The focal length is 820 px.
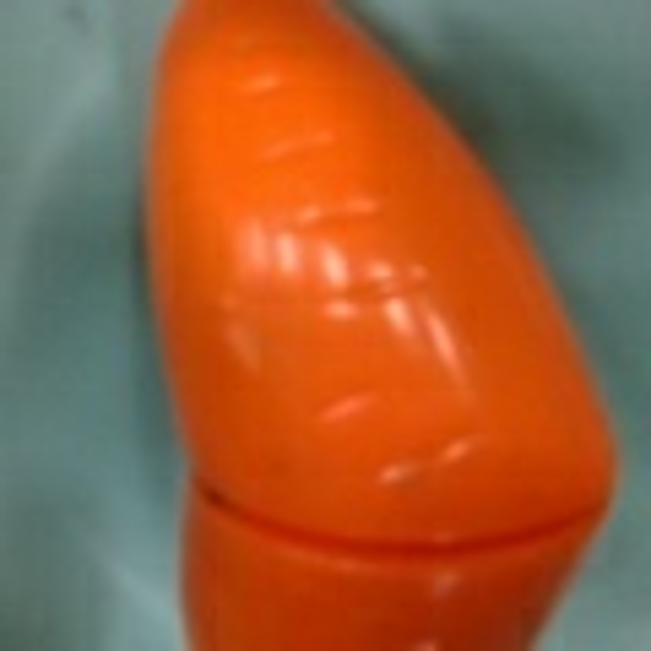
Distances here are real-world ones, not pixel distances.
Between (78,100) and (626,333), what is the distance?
0.218 ft

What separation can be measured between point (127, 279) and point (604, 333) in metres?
0.06

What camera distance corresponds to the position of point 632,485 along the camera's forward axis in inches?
4.07

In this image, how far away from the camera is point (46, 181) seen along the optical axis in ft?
0.29

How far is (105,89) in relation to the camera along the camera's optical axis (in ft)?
0.28

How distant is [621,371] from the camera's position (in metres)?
0.10

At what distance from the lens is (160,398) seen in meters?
0.10

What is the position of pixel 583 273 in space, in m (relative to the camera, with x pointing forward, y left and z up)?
(0.096, -0.027, 0.009)

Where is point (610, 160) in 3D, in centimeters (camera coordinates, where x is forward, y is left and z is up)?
(9.1, -2.8, 2.1)

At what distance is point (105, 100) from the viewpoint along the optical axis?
0.281 feet

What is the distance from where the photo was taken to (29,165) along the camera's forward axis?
8.7 cm

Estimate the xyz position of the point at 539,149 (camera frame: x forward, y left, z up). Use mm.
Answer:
(92, -21, 22)

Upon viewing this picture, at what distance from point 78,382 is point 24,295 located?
11 millimetres

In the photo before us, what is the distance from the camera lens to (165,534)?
0.10 meters

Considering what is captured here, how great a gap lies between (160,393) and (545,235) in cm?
4.8

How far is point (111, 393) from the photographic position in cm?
9.6
